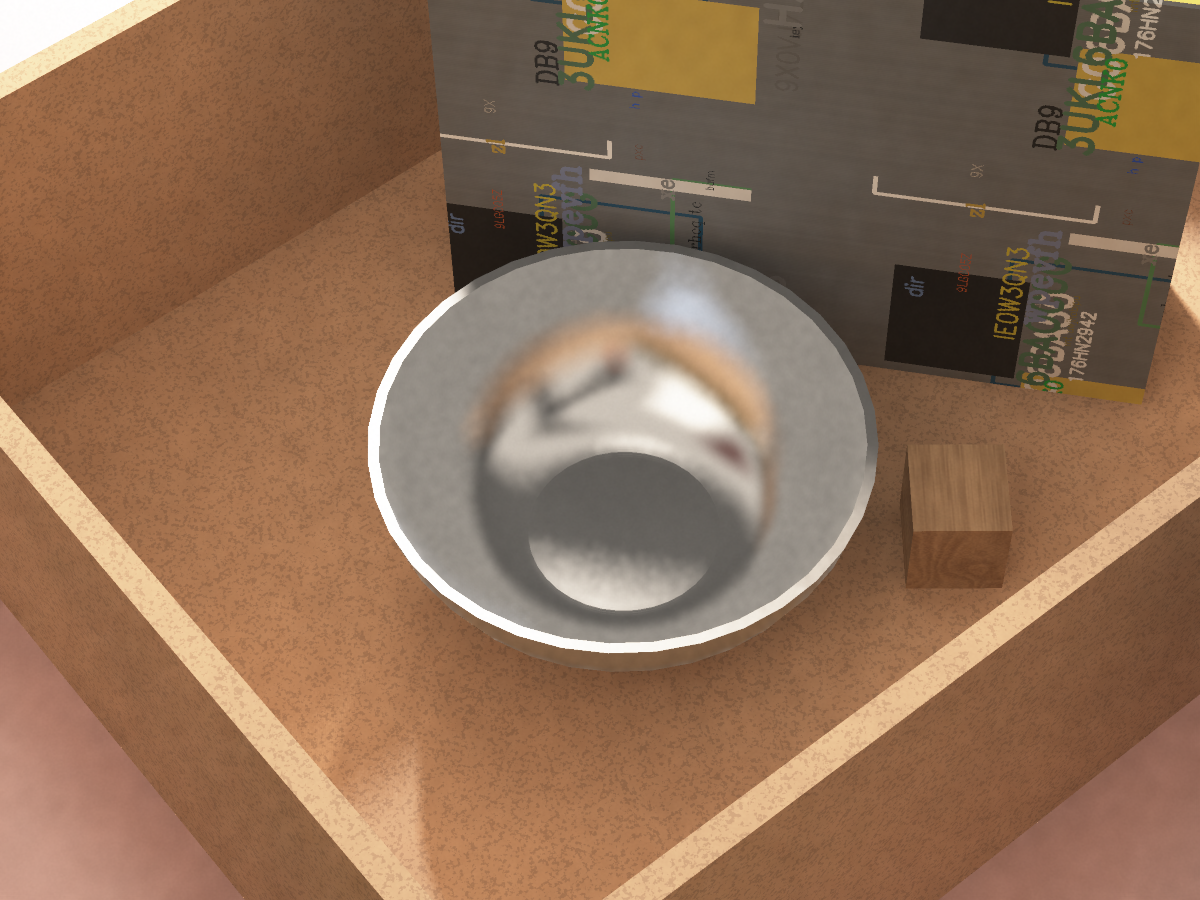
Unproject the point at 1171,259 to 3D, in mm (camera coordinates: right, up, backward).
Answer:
(157, 52, -751)

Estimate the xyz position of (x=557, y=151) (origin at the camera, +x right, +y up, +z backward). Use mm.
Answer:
(-12, 83, -764)

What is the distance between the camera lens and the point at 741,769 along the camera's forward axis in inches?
28.97

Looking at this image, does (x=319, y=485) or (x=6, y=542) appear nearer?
(x=6, y=542)

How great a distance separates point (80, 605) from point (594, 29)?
7.92 inches

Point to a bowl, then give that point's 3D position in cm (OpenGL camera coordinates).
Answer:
[622,453], at (0.7, -0.1, -79.3)

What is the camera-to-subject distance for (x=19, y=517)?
2.251 ft

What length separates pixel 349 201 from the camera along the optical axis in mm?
855

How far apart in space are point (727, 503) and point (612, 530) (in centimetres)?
3.4

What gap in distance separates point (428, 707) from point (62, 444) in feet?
0.470

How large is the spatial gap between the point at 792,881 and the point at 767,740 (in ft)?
0.366

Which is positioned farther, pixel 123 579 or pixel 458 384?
pixel 458 384

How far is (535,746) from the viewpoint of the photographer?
74.1 centimetres

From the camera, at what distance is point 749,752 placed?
73.9 cm

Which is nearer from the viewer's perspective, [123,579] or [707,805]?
[123,579]

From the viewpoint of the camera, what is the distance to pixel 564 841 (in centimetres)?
72.4

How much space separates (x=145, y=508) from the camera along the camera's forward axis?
0.789 m

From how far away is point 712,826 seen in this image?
0.594 metres
